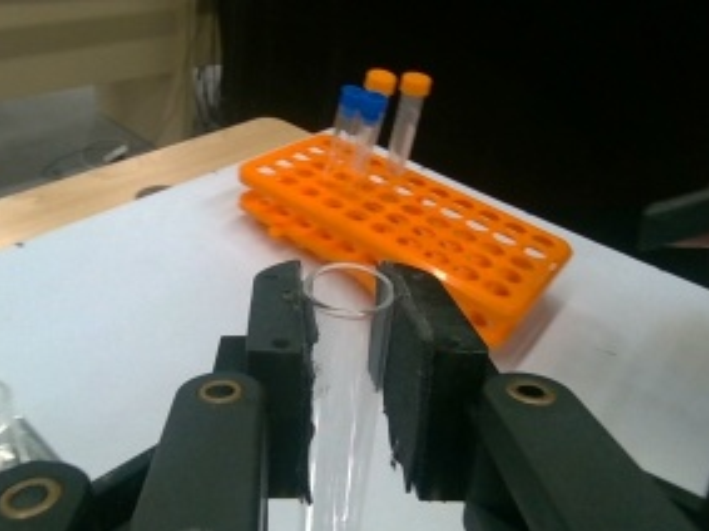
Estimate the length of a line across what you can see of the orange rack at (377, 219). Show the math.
Actual span ≈ 24.0 cm
Edge pixels: (260, 158), (535, 297)
Span in the image = √((535 - 260)² + (297 - 158)²) = 308 px
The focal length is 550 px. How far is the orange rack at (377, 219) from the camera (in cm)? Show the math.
Depth = focal length × actual span / span in the image = 550 × 24.0 / 308 = 42.9 cm
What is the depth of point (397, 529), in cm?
26.6
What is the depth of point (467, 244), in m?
0.388
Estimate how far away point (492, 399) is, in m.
0.072
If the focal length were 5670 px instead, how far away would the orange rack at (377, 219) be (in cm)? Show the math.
Depth = focal length × actual span / span in the image = 5670 × 24.0 / 308 = 441.8 cm
